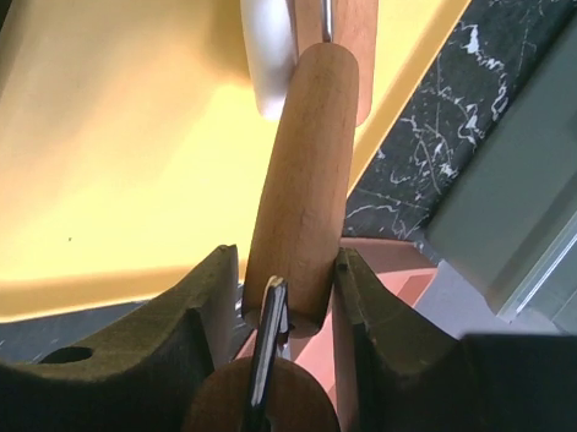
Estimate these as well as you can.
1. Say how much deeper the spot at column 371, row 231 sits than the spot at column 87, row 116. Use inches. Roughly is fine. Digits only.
11
